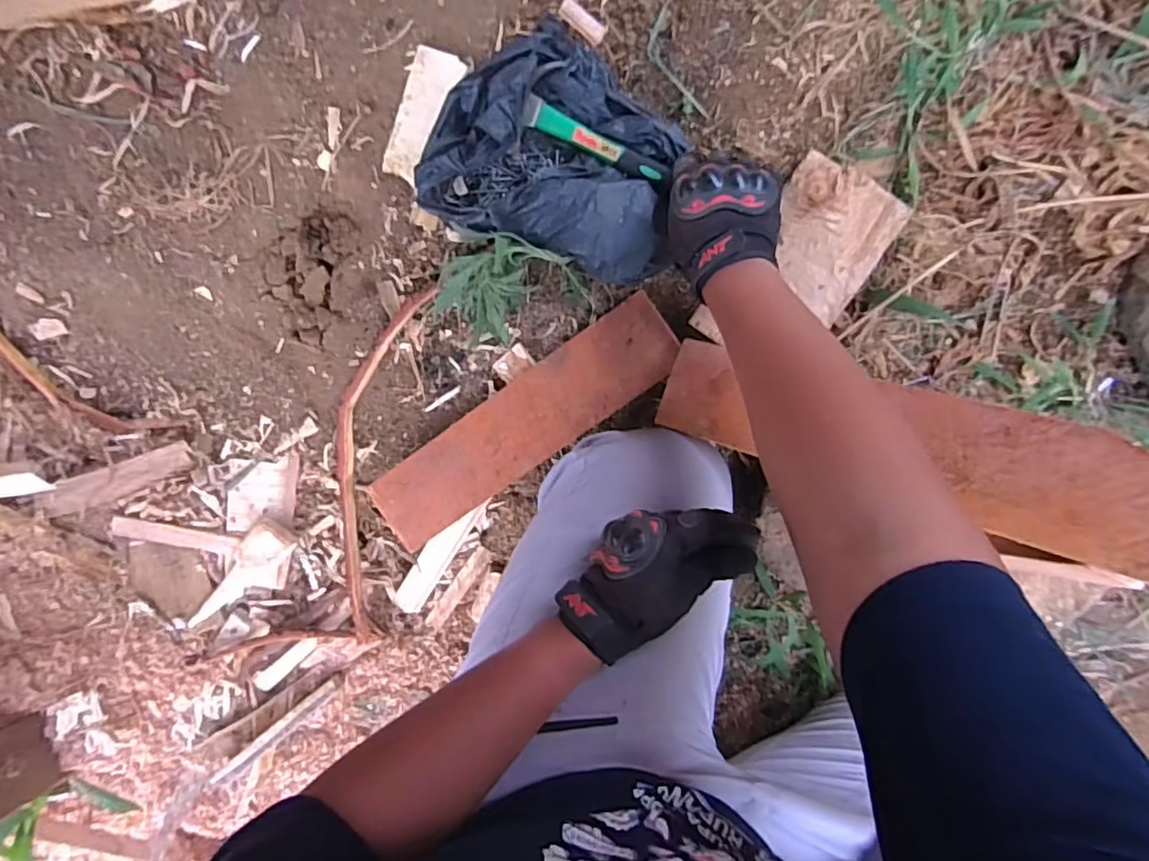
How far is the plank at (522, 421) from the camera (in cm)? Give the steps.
Edges: (386, 522), (666, 323)
True size ~ 38.6 cm
Size in pixels = sqrt((666 - 386)**2 + (522 - 323)**2) = 344 px
Focal length ~ 590 px
Distance from the camera = focal length * true size / size in pixels = 590 * 38.6 / 344 = 66.2 cm
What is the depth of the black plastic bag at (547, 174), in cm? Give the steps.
Edges: (414, 172), (665, 264)
True size ~ 26.7 cm
Size in pixels = sqrt((665 - 414)**2 + (264 - 172)**2) = 267 px
Distance from the camera = focal length * true size / size in pixels = 590 * 26.7 / 267 = 59.0 cm
